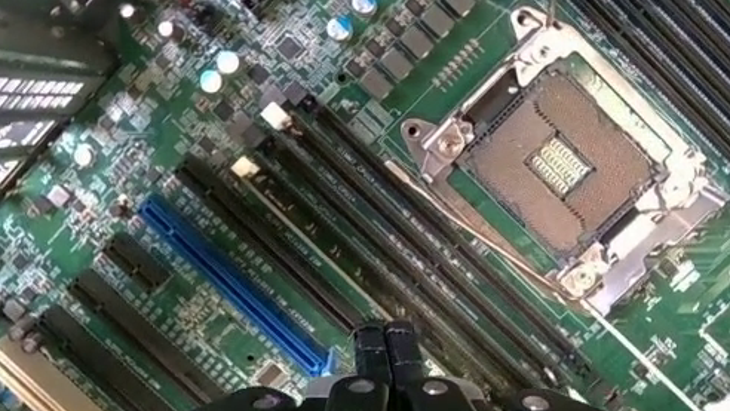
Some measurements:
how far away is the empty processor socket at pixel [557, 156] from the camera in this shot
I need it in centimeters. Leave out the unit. 21.2
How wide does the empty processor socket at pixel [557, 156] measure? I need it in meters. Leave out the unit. 0.057
